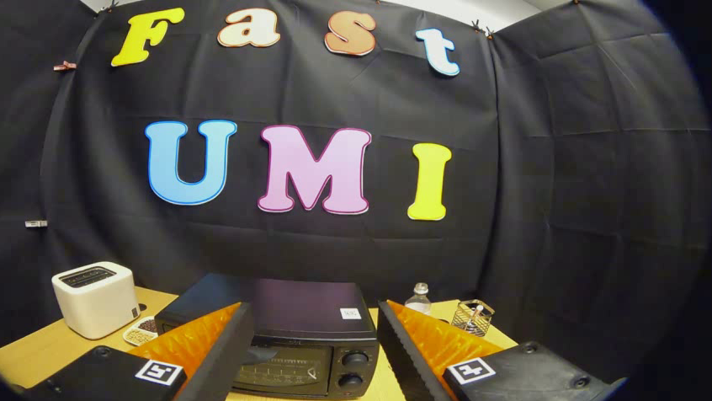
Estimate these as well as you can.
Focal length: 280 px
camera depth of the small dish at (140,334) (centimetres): 40.7
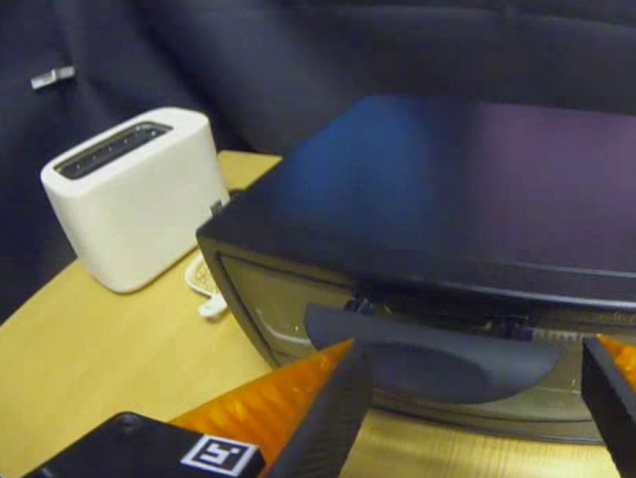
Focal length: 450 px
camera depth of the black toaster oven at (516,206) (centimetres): 20.5
